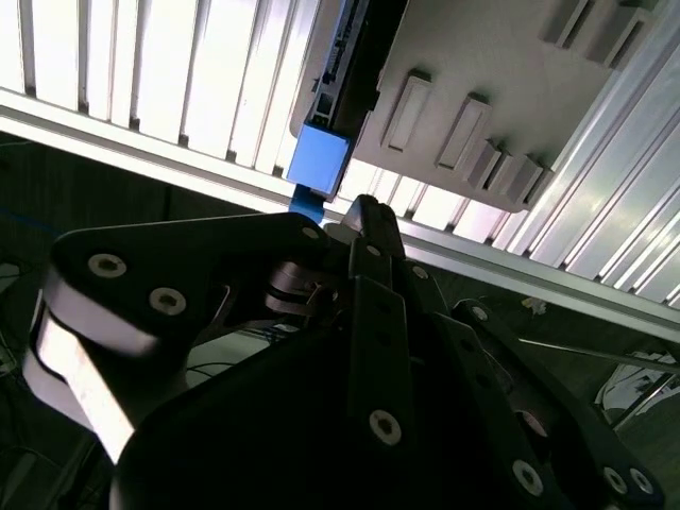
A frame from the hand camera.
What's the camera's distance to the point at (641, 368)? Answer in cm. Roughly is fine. Maybe 154 centimetres.
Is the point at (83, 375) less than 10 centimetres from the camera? Yes
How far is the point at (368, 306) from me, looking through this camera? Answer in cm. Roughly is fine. About 9 centimetres.
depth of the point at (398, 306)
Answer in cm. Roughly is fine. The camera is 10 centimetres from the point at (398, 306).
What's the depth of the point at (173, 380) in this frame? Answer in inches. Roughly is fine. Approximately 3 inches.
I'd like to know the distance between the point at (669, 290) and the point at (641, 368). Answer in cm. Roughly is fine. It comes to 144 centimetres.
